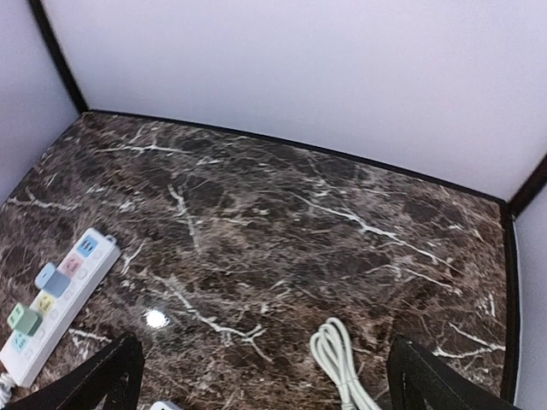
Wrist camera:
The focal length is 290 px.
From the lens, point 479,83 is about 14.1 inches away.
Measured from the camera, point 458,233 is 17.3 inches away.
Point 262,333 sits 14.6 inches from the camera.
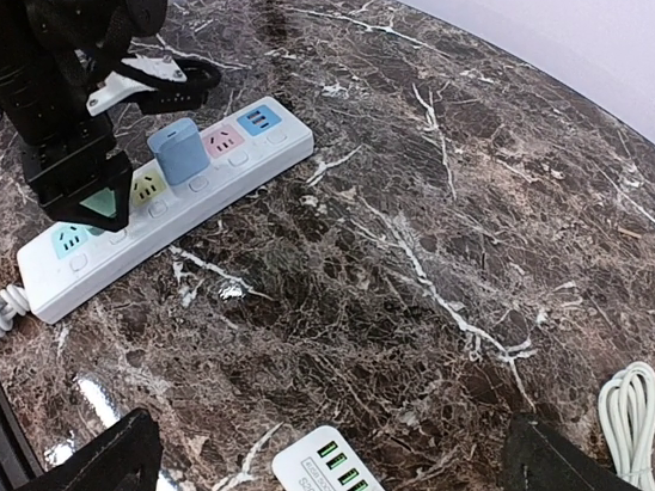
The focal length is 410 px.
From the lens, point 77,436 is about 10.2 inches away.
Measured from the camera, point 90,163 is 9.0 inches away.
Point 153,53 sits 20.1 inches from the camera.
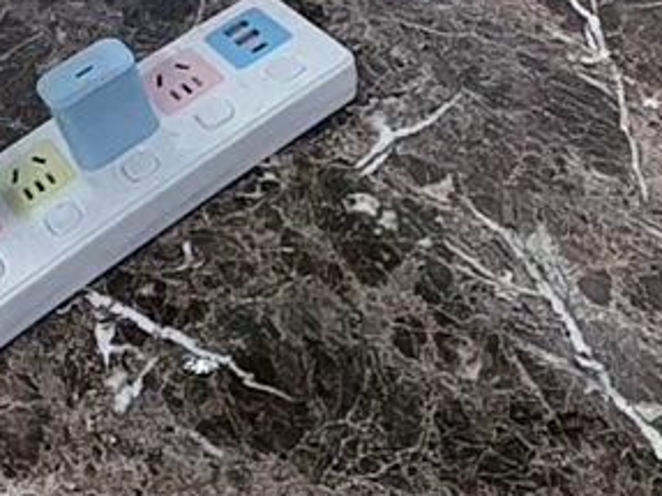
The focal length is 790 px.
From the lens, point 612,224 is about 13.6 inches away.
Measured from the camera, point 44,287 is 12.9 inches away.
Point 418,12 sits 16.9 inches from the camera.
